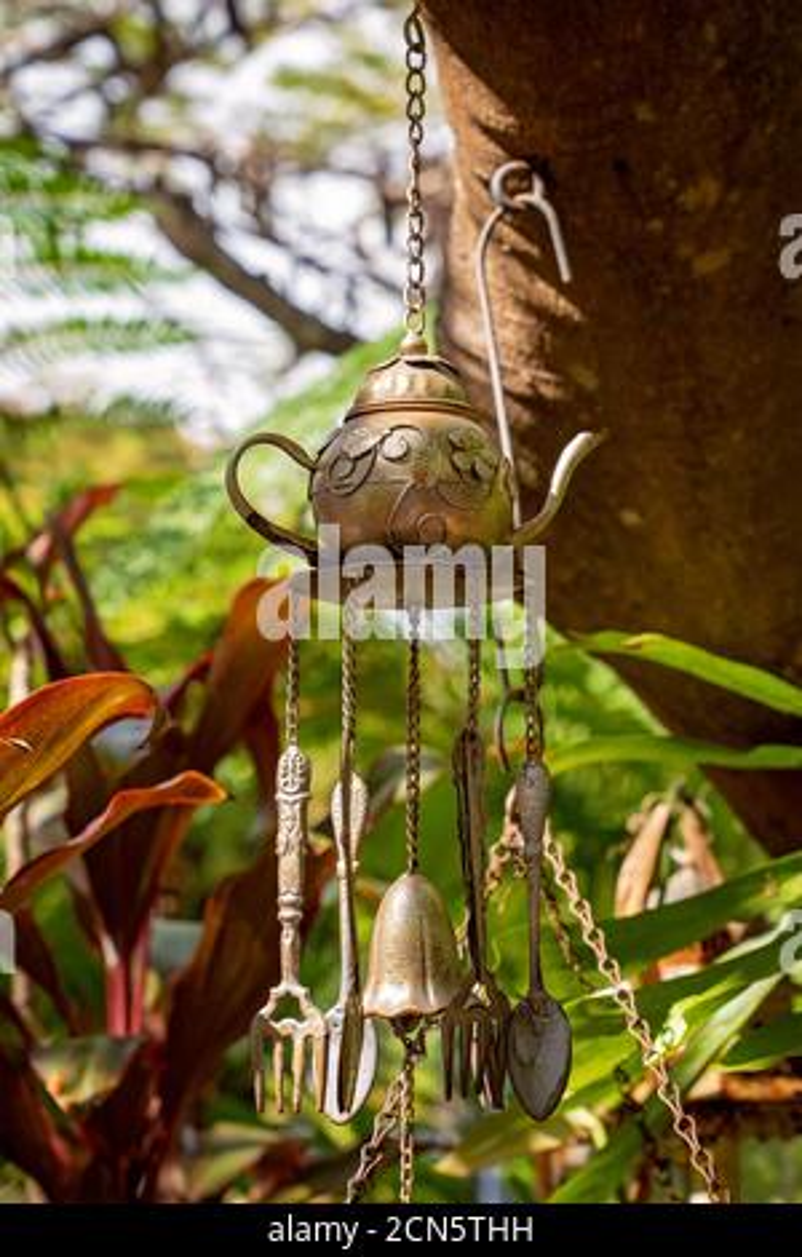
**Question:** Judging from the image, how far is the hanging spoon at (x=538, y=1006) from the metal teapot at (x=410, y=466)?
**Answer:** 203 mm

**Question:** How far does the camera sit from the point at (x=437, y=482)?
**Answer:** 983 mm

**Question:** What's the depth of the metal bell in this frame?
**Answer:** 987 mm

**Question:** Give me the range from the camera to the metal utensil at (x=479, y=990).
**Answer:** 1014 mm

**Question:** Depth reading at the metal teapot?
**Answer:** 986 mm

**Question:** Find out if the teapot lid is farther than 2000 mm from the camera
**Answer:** no

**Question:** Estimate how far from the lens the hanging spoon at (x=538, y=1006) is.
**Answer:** 1009 mm

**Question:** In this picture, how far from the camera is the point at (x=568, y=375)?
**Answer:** 1231 mm

